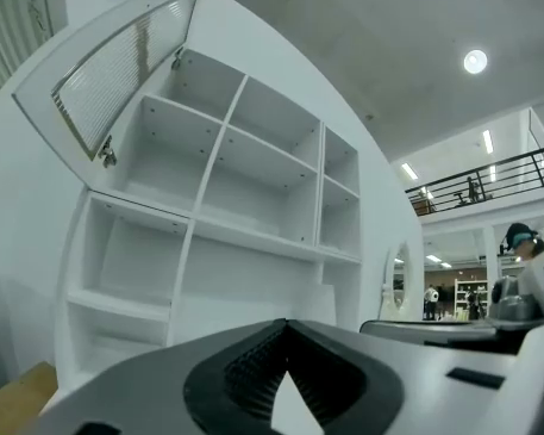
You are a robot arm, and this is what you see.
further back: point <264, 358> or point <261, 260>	point <261, 260>
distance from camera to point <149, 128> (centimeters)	56.1
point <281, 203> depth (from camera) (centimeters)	86.8
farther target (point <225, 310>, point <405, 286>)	point <405, 286>
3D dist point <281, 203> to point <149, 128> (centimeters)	63.7
